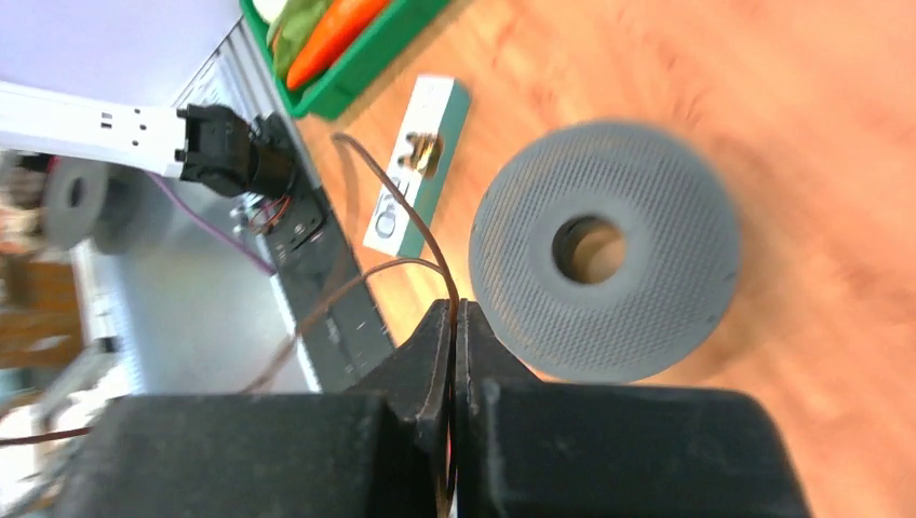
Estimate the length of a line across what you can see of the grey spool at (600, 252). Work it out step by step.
Physical size ~ 19.4 cm
Endpoints: (470, 252), (738, 252)
Size in the image = 738 - 470 = 268 px
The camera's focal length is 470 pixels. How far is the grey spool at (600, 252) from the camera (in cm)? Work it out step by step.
Distance from the camera = focal length * physical size / size in the image = 470 * 19.4 / 268 = 34.0 cm
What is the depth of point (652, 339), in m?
0.316
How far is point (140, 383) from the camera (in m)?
0.729
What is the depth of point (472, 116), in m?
0.491
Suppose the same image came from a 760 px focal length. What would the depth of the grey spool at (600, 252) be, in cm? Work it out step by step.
Distance from the camera = focal length * physical size / size in the image = 760 * 19.4 / 268 = 55.0 cm
